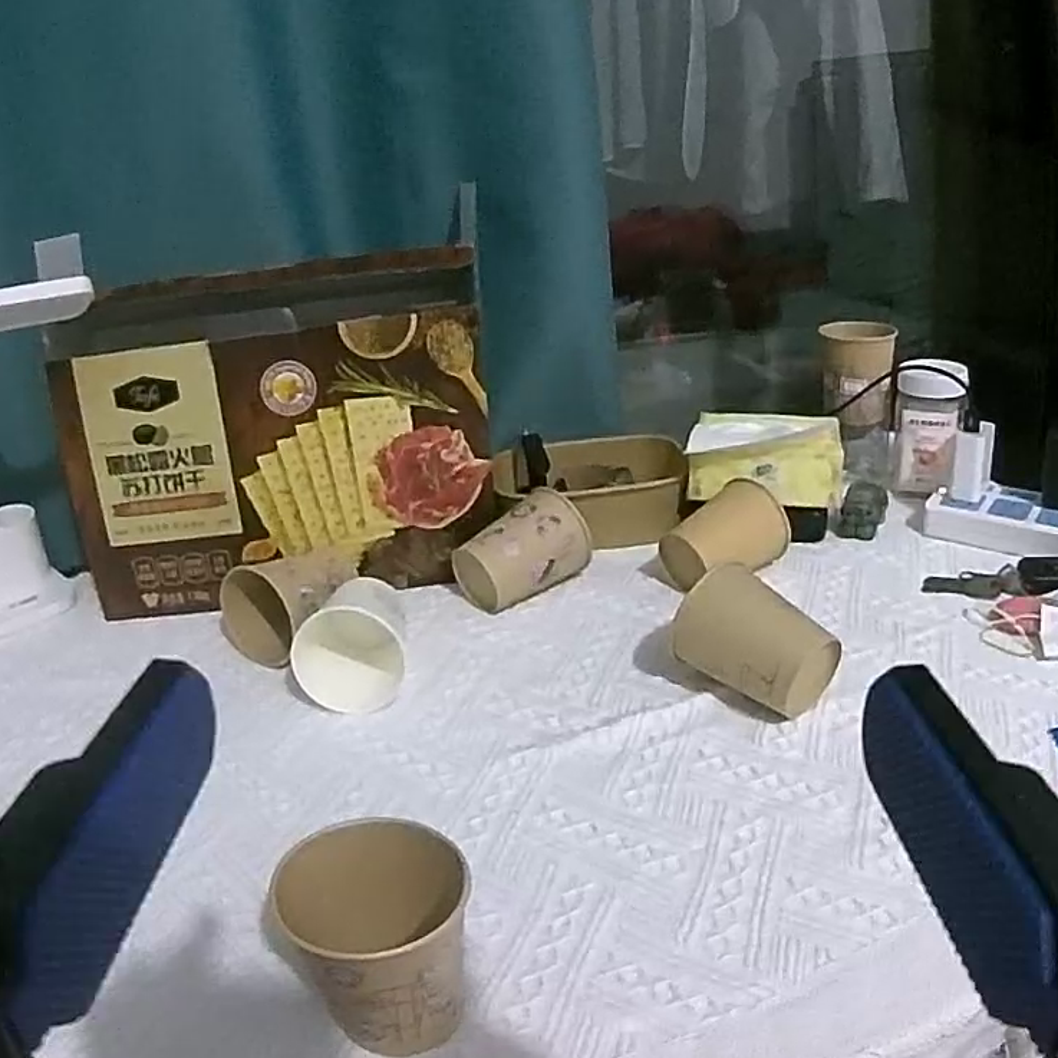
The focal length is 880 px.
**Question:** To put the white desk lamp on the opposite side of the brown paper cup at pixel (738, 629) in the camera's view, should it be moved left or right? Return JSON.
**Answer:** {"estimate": "right"}

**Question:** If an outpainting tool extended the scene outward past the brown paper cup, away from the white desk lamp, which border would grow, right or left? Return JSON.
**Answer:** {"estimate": "right"}

